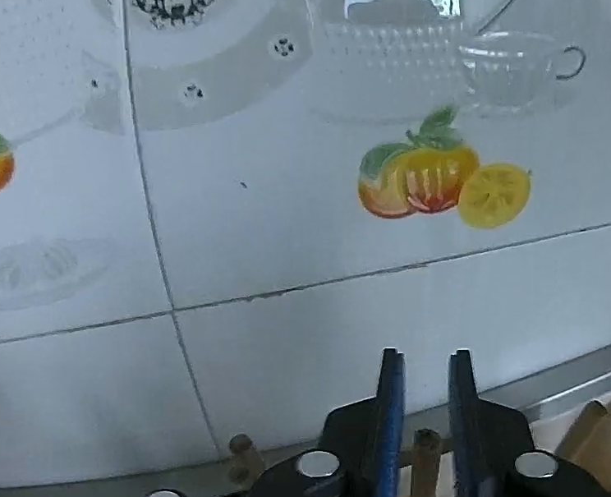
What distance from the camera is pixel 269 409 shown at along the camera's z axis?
28.4cm

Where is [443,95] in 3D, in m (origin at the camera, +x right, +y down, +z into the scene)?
(0.064, -0.073, 0.227)

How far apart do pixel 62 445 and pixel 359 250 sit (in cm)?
21.4

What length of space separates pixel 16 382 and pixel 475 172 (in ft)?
0.91

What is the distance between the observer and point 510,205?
261 mm

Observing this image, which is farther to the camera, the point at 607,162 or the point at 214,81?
the point at 607,162

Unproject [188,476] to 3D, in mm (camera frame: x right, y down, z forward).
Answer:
(-78, 137, 285)

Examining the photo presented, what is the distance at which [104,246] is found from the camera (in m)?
0.22

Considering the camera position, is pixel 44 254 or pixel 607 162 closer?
pixel 44 254

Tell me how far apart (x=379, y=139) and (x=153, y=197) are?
0.352ft

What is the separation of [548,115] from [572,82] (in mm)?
25

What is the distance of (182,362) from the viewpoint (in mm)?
259

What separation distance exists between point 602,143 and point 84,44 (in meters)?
0.28

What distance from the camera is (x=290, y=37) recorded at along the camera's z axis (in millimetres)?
203

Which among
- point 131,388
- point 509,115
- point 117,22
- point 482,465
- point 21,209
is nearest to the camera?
point 482,465

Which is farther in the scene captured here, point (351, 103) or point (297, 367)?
point (297, 367)

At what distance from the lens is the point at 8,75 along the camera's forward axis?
0.18m

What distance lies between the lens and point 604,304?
0.31 m

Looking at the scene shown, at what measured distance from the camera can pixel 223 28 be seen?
7.70 inches

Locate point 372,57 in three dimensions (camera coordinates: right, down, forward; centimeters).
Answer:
(2.7, -8.5, 21.3)

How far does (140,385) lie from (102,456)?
2.57 inches

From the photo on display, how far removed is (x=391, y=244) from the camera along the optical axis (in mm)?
255

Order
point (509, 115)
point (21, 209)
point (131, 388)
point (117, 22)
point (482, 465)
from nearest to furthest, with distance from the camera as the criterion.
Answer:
point (482, 465) < point (117, 22) < point (21, 209) < point (509, 115) < point (131, 388)
